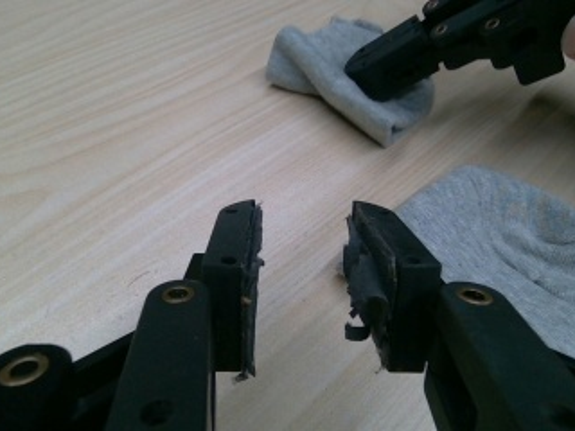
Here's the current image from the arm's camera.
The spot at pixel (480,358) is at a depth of 6 centimeters.
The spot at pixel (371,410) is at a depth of 13 centimeters.
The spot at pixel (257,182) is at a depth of 18 centimeters.
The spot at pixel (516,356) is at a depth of 6 centimeters.
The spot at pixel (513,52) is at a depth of 16 centimeters.
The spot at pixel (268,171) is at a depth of 18 centimeters.
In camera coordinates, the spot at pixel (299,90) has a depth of 21 centimeters.
